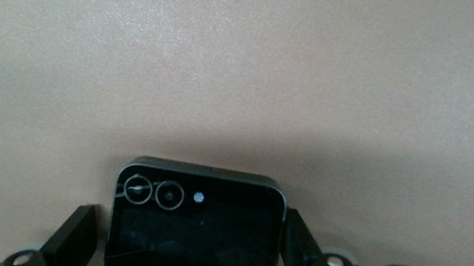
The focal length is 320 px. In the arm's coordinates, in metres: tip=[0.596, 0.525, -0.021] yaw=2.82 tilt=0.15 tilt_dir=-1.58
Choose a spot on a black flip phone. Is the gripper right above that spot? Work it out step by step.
Black flip phone: pixel (194, 235)
Where the gripper would land: (191, 216)
Offset right in the picture ≈ 0.004 m
Offset up in the picture ≈ 0.003 m
Picture right, in the arm's axes = (cos(yaw), sin(yaw)) = (cos(2.82), sin(2.82)) = (-0.949, 0.316)
Picture up, in the arm's axes = (-sin(yaw), cos(yaw)) = (-0.316, -0.949)
Move = offset right × picture right + offset up × picture up = 0.004 × (-0.949, 0.316) + 0.003 × (-0.316, -0.949) = (-0.005, -0.002) m
Goal = tip + move = (0.596, 0.525) + (-0.005, -0.002) = (0.591, 0.523) m
Distance to move = √((-0.005)² + (-0.002)²) = 0.005 m
Lined up (within 0.02 m)? 0.005 < 0.02, so yes
